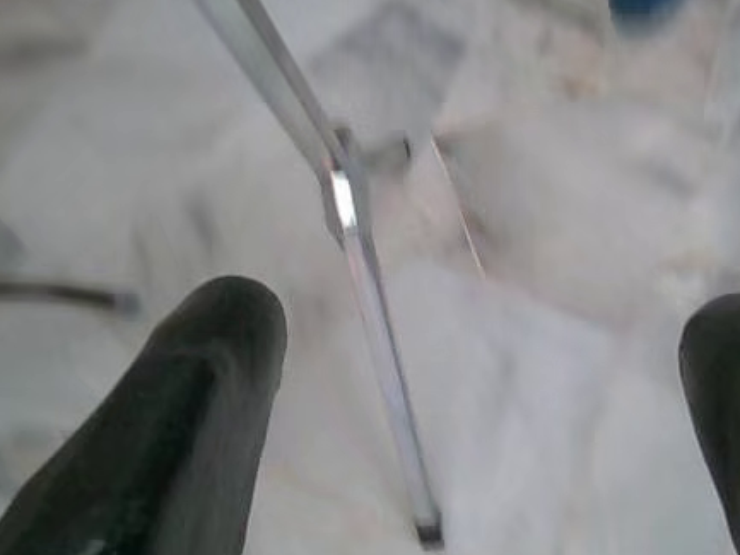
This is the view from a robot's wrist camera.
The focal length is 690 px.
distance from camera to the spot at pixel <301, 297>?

Approx. 30.2in.

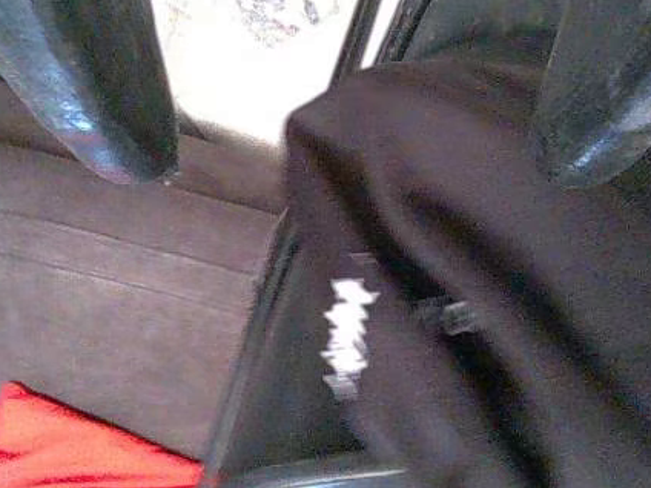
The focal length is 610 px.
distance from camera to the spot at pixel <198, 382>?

Approx. 24.4in.

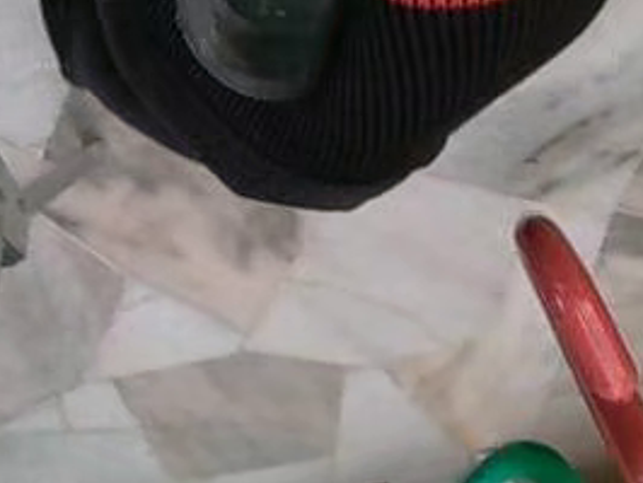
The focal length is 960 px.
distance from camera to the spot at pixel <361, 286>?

Approx. 43.8in.

